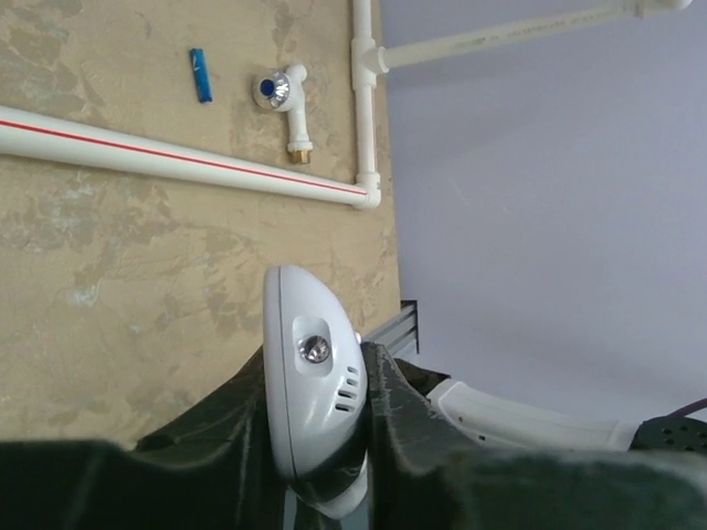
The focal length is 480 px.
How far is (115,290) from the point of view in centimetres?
33.3

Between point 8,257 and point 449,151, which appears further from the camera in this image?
point 449,151

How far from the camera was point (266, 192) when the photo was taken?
1.607 feet

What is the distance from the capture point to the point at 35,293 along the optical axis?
0.285 m

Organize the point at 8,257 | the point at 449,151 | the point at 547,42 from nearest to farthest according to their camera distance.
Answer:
the point at 8,257, the point at 547,42, the point at 449,151

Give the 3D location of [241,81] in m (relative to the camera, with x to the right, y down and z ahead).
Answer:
(-0.107, -0.176, 0.455)

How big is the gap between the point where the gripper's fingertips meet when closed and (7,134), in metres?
0.223

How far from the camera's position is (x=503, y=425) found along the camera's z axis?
460 mm

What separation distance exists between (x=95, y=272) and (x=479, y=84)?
0.659m

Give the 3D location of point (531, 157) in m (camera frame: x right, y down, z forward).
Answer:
(0.283, -0.171, 0.751)

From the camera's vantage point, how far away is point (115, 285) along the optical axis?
0.333 meters

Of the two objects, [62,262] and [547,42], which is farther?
[547,42]

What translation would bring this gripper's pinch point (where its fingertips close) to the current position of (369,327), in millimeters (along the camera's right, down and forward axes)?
(30, 67, 554)

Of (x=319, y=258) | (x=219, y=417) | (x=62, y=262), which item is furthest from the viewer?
(x=319, y=258)

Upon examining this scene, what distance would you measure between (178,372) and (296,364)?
0.314 m

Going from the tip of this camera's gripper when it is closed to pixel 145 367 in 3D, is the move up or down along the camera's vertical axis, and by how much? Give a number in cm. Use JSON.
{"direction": "down", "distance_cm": 5.1}

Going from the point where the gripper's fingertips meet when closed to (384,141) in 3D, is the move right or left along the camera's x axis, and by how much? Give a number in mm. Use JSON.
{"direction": "right", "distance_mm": 58}

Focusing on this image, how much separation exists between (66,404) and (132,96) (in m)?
0.218

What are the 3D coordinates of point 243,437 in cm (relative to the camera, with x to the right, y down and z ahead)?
(-1.7, 2.7, 7.4)

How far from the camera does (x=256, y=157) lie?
476 millimetres

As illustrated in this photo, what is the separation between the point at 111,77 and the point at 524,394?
75.9cm

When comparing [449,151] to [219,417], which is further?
[449,151]

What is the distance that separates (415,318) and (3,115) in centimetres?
71.1

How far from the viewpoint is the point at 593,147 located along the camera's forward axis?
709 millimetres

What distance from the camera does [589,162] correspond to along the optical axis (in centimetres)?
71.6

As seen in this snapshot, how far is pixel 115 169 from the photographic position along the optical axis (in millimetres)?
320

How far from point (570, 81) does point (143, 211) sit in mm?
644
